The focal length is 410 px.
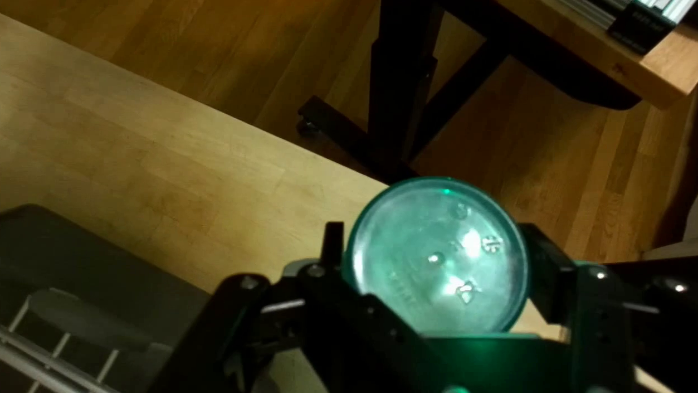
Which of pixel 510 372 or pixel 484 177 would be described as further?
pixel 484 177

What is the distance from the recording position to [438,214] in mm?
151

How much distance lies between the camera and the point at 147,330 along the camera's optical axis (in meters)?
0.26

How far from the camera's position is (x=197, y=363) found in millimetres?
85

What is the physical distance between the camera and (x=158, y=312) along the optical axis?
0.27 meters

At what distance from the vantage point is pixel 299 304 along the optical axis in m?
0.11

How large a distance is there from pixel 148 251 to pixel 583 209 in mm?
1282

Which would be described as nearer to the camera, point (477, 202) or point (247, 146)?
point (477, 202)

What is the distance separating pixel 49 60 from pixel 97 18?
1.46m

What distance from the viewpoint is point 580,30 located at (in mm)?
365

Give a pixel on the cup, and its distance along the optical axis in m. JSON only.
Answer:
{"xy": [433, 265], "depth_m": 0.144}

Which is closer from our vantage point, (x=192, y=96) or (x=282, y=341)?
(x=282, y=341)

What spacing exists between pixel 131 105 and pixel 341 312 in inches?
12.20

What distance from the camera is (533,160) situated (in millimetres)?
1292

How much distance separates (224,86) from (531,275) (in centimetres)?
142.0

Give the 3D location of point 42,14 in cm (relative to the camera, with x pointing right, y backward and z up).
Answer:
(-113.9, -153.1, 67.5)

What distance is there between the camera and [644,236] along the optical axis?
1.22m

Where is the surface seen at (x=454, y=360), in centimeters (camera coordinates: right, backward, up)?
(2.3, -8.7, -3.5)
